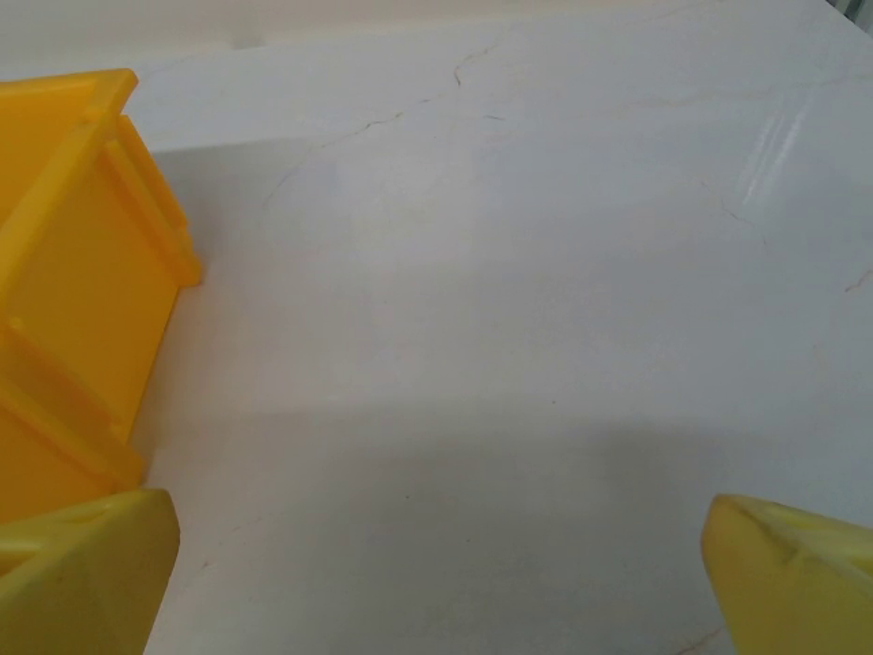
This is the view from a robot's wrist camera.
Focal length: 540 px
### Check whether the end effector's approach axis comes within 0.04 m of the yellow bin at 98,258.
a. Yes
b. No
b

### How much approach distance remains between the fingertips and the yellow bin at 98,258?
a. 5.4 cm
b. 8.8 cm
b

